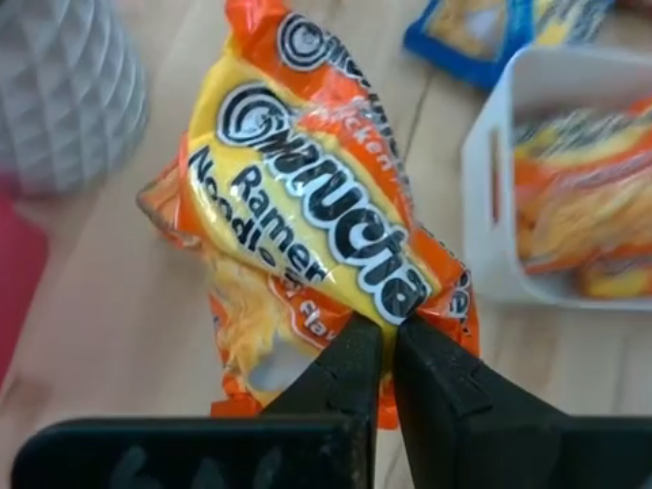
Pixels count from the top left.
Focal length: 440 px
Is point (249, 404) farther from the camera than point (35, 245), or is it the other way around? Point (35, 245).
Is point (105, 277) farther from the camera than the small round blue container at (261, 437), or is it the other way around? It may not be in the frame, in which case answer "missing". missing
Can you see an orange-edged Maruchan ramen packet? Yes.
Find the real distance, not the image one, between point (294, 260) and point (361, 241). Around 16 mm.
